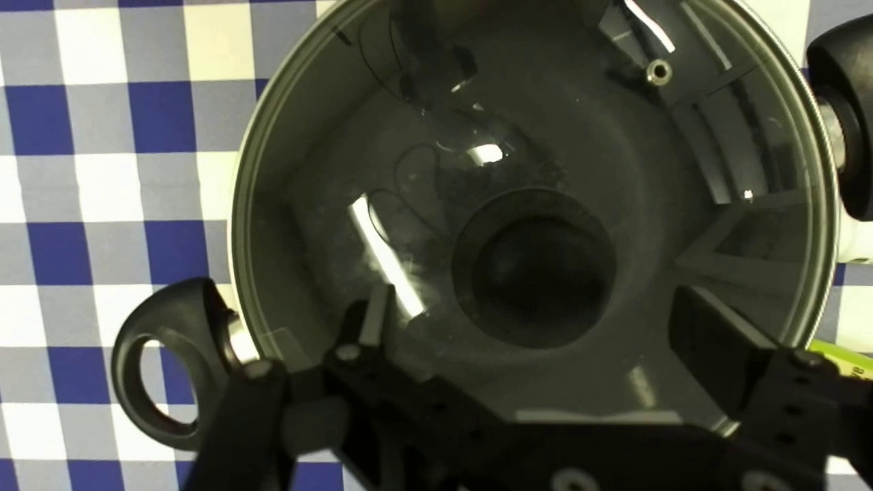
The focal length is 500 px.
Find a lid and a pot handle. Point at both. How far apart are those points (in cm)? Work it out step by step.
Lid: at (535, 159), depth ≈ 30.0 cm
Pot handle: at (180, 318), depth ≈ 22.9 cm
Difference across the image ≈ 19.6 cm
Depth difference = 30.0 − 22.9 = 7.1 cm
Total distance = √(difference across the image² + depth difference²) = √(19.6² + 7.1²) = 20.8 cm
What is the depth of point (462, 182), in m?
0.305
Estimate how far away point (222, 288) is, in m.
0.336
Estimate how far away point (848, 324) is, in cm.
32.0
